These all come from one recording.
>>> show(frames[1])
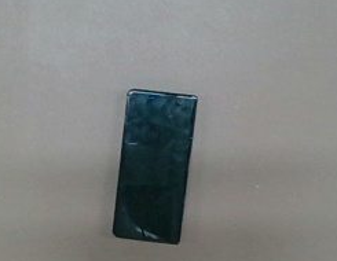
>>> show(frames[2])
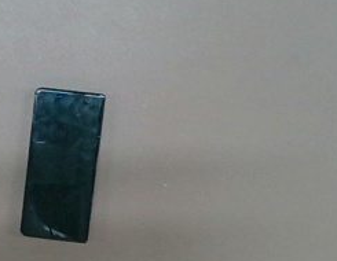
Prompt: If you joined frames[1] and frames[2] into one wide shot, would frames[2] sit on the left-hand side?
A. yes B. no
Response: B

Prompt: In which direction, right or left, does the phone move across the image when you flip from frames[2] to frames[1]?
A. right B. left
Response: A

